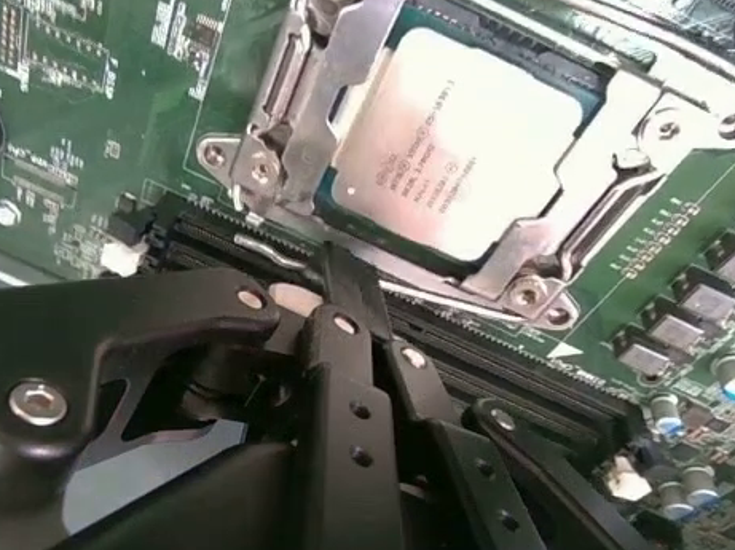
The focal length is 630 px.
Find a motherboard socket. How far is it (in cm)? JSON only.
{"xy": [267, 160], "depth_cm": 14.5}
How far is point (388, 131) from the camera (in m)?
0.13
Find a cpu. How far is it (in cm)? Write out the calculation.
Location: (474, 133)
Edges: (363, 103), (551, 197)
Span in pixels = √((551 − 363)² + (197 − 103)²) = 210 px
True span ≈ 4.5 cm
Distance from the camera = focal length × true span / span in pixels = 630 × 4.5 / 210 = 13.5 cm
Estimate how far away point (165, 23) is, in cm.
13.7
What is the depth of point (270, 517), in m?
0.08
